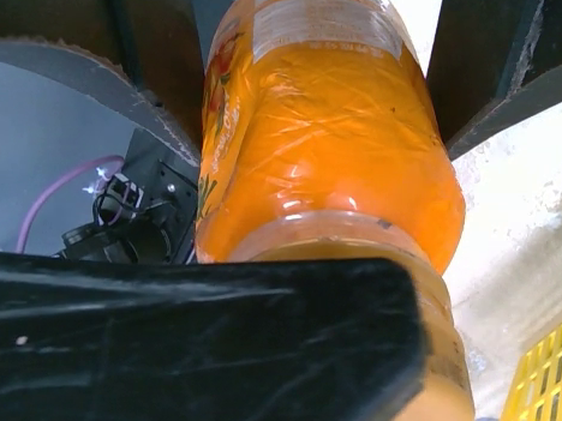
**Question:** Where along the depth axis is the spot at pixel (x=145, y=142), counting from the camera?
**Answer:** 545 mm

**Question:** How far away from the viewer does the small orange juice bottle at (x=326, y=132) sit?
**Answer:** 81 mm

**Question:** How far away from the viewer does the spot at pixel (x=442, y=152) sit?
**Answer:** 91 mm

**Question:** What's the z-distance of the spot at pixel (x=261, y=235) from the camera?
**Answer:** 81 mm

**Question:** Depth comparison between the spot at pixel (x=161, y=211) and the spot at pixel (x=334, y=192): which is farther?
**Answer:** the spot at pixel (x=161, y=211)

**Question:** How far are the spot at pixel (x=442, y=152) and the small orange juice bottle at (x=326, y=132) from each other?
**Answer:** 26 mm

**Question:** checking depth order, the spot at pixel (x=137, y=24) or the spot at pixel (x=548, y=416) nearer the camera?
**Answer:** the spot at pixel (x=137, y=24)

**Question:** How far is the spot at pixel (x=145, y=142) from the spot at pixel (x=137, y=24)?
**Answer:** 483 mm

